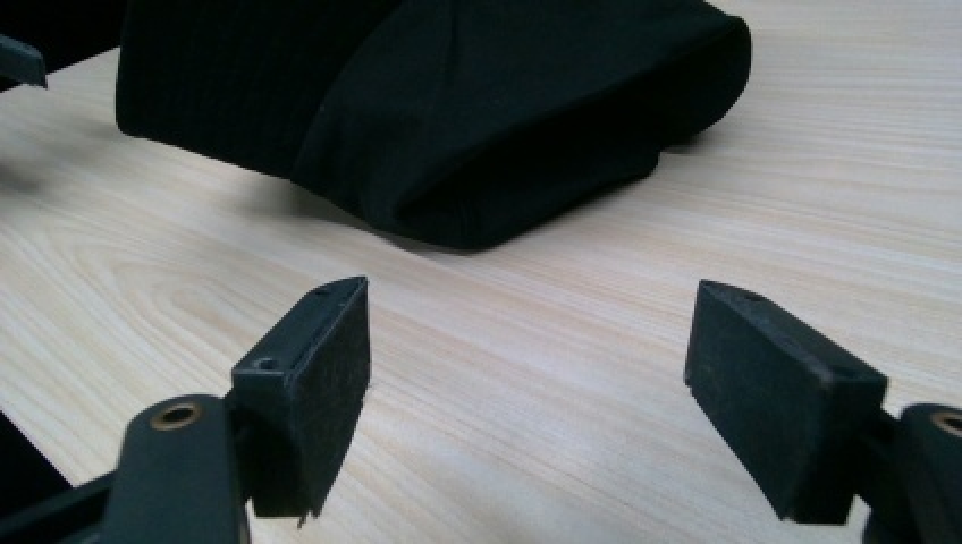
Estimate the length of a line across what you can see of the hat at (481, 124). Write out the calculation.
Physical size ≈ 25.5 cm
Edge pixels: (119, 124), (713, 124)
Apparent size = 713 - 119 = 594 px
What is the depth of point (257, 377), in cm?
6.4
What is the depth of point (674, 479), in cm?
13.1
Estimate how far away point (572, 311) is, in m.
0.178
